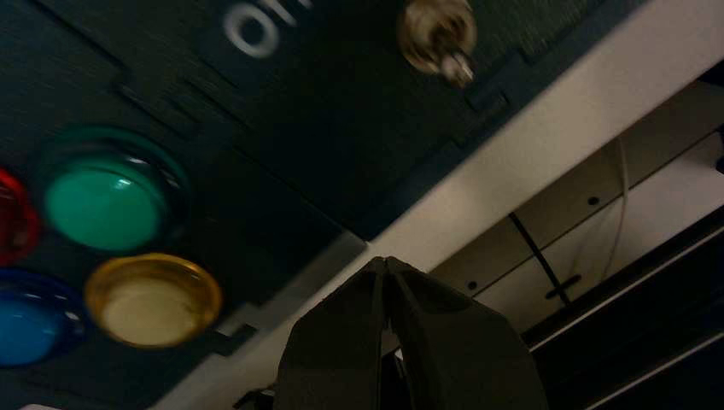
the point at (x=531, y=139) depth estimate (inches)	8.1
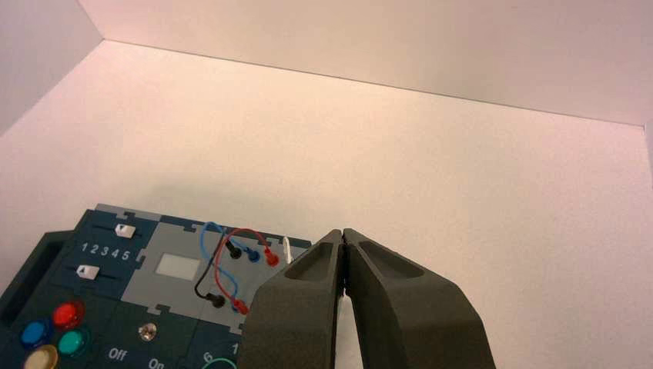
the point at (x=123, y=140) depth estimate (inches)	24.2
